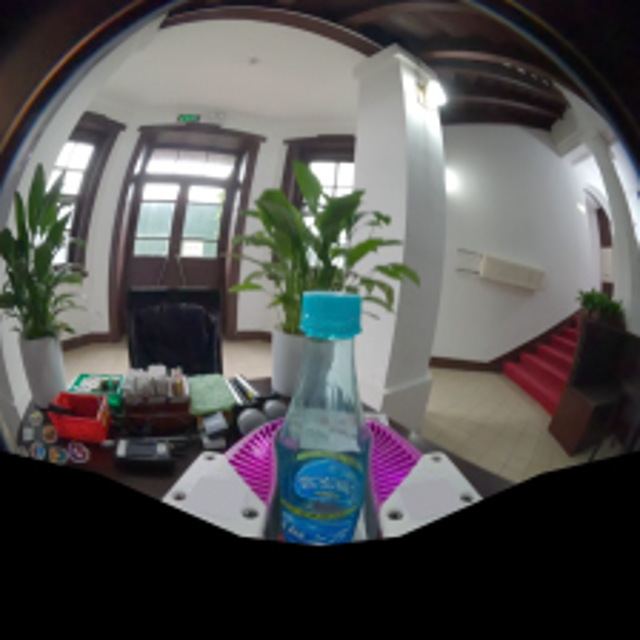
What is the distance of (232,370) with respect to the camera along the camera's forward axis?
89.98 inches

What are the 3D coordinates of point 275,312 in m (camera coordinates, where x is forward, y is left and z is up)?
(3.413, 0.634, 0.080)

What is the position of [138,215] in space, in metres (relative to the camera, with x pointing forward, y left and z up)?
(2.509, 2.529, 1.422)

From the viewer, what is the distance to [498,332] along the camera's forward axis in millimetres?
2698

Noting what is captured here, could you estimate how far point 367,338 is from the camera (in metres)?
1.284

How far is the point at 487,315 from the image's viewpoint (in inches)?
107.59

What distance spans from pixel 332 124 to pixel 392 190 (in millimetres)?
2506

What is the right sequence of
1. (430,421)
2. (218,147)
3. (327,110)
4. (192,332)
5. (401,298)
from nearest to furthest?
(192,332), (401,298), (430,421), (327,110), (218,147)

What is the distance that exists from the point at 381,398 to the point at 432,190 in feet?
4.080

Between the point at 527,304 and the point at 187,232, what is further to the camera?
the point at 187,232

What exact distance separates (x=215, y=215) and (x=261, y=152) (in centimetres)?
109.7

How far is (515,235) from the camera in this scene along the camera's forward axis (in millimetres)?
2363

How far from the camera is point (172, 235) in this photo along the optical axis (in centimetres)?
285.4

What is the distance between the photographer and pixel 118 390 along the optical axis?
33.8cm

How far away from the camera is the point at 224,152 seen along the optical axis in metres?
2.846

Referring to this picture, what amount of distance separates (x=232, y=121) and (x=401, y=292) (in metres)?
3.303

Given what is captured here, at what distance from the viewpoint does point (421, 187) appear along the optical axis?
3.919 ft

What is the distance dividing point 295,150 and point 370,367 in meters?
3.129

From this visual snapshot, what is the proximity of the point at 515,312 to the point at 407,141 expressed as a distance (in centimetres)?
271.3

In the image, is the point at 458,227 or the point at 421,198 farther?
the point at 458,227

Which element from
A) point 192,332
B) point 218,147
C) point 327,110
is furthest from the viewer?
point 218,147

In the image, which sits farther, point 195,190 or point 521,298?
point 195,190

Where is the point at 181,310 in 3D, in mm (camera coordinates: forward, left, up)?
(796, 503, 31)
